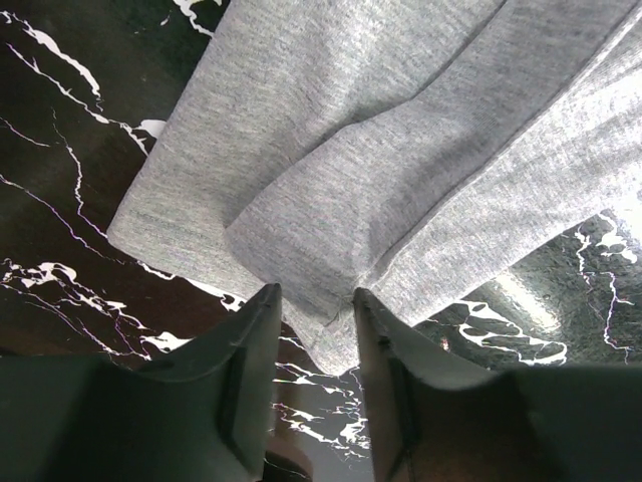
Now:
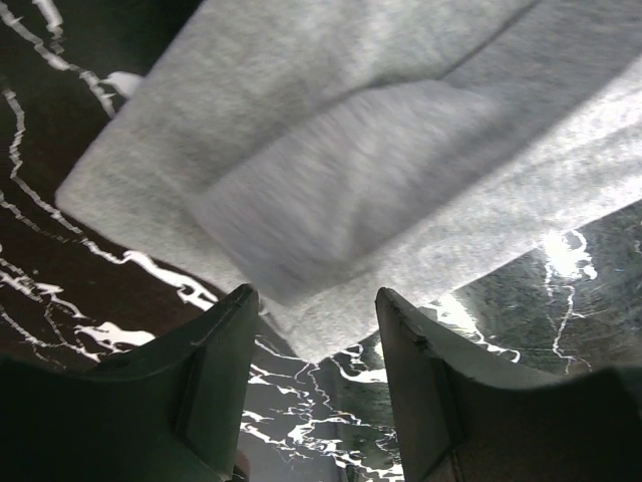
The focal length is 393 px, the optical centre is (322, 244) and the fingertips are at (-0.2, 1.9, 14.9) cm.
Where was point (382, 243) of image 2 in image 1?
[387, 253]
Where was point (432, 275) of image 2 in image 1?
[442, 277]
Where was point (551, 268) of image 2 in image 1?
[583, 255]
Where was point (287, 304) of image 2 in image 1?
[307, 319]
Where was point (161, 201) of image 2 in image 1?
[188, 231]
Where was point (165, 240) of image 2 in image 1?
[196, 264]
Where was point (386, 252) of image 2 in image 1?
[393, 260]
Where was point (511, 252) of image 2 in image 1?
[519, 249]
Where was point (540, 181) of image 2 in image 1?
[533, 177]
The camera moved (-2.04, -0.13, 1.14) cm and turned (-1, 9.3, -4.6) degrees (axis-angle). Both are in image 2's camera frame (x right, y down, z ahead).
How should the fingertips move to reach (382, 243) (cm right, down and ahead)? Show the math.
In image 1: (387, 253)
Lens distortion: small
Without the rotation = (387, 253) rotated by (1, -9.3, 4.6) degrees = (322, 249)
Disparity in x = 322 - 382 = -60 px
Pixels from centre = 322 - 322 = 0 px
Depth = (focal length * move right - pixels from centre * move ahead) / disparity = (393 * (-2.04) - 0 * 1.14) / (-60) = (-801.72 - 0) / (-60) = -801.72 / (-60) = 13.4 cm
Right of the camera = (x - centre x) * depth / focal length = (382 - 322) * 13.4 / 393 = 2.0 cm
Down from the camera = (y - centre y) * depth / focal length = (243 - 244) * 13.4 / 393 = 0.0 cm
Offset = (right, down, depth) - fingertips = (2.0, 0.0, 13.4) - (-0.2, 1.9, 14.9) = (2.2, -1.9, -1.5) cm
Between the fingers? no
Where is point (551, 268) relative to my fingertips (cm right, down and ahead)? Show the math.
In image 1: (583, 255)
Lens distortion: small
Without the rotation = (583, 255) rotated by (1, -9.3, 4.6) degrees = (498, 264)
Disparity in x = 498 - 551 = -53 px
Pixels from centre = 498 - 322 = 176 px
Depth = (focal length * move right - pixels from centre * move ahead) / disparity = (393 * (-2.04) - 176 * 1.14) / (-53) = (-801.72 - 200.64) / (-53) = -1002.36 / (-53) = 18.9 cm
Right of the camera = (x - centre x) * depth / focal length = (551 - 322) * 18.9 / 393 = 11.0 cm
Down from the camera = (y - centre y) * depth / focal length = (268 - 244) * 18.9 / 393 = 1.2 cm
Offset = (right, down, depth) - fingertips = (11.0, 1.2, 18.9) - (-0.2, 1.9, 14.9) = (11.2, -0.7, 4.0) cm
Between the fingers? no
